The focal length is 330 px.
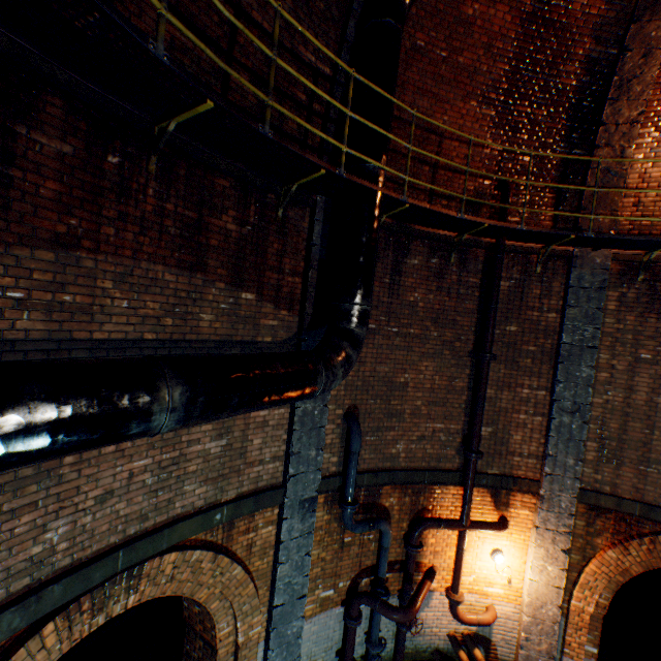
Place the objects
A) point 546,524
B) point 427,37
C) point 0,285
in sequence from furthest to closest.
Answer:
point 546,524, point 427,37, point 0,285

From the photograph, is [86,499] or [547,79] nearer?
[86,499]

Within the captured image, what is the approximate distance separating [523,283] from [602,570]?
19.7 feet

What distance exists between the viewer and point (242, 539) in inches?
209

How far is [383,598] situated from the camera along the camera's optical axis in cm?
642

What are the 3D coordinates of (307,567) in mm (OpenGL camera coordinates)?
(-417, -4250, -5926)

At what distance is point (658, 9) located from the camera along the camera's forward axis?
18.1ft

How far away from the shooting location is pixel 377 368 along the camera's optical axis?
21.3ft

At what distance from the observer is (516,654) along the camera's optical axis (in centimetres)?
709

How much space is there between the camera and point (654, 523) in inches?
255

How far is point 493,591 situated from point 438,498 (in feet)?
8.01

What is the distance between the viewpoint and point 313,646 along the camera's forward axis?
6.40m

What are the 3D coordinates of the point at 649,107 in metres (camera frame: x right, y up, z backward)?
(5.92, 4.14, -6.14)

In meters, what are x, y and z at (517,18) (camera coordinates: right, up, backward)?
(3.30, 5.49, -5.81)

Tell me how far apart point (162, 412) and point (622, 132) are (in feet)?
29.0

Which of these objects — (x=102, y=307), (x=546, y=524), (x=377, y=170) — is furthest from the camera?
(x=546, y=524)

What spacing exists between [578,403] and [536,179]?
4641 mm

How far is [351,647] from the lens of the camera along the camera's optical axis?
6309 millimetres

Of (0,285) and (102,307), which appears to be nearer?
(0,285)

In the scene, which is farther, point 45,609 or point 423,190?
point 423,190

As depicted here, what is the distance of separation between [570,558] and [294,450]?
644 centimetres

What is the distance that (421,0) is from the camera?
17.6ft

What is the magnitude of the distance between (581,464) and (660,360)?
8.28 ft
